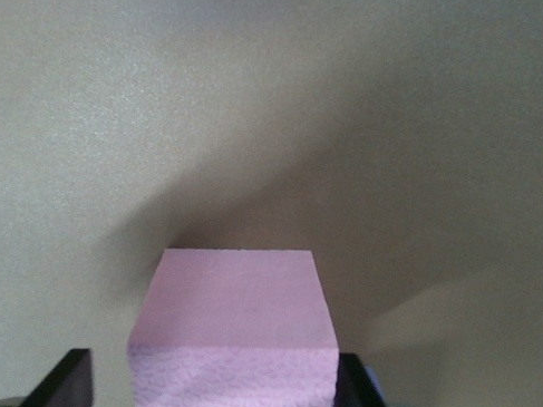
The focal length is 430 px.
Q1. How far off are the gripper fingertips from the pink block seen at (234, 359)? A rough figure will do. Reply in plain English.
A1. roughly 50 mm

